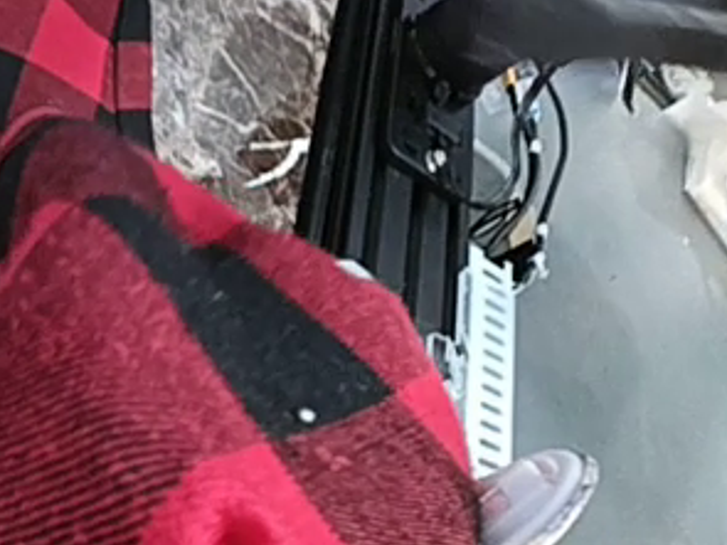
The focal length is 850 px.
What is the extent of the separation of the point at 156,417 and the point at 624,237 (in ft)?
2.03

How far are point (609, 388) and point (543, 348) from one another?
76mm

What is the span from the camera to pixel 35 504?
0.07 meters

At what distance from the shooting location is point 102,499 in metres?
0.07

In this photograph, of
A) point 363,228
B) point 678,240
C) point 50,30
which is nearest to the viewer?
point 50,30

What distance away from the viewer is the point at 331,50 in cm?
48.6

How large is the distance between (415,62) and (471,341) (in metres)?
0.18

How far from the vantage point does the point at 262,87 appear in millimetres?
433

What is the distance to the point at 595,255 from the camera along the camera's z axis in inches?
23.86

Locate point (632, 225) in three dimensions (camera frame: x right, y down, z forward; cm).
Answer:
(22.0, -3.7, 67.1)

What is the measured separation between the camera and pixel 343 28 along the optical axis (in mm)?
502

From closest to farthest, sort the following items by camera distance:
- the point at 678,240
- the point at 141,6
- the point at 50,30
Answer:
the point at 50,30, the point at 141,6, the point at 678,240

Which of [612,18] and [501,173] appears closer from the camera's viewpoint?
[612,18]

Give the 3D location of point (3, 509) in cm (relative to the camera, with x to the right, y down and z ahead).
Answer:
(-3.3, 2.2, 7.2)

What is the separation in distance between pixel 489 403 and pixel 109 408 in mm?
399

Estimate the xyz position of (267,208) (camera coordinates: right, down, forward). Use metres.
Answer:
(-0.046, -0.031, 0.403)

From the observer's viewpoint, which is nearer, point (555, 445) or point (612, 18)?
point (612, 18)

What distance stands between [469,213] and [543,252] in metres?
0.07

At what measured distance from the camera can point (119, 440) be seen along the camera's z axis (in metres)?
0.07

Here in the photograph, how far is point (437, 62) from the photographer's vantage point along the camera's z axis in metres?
0.52

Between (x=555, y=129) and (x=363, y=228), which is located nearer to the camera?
(x=363, y=228)

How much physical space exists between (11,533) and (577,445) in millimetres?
471

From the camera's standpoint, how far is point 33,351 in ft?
0.26
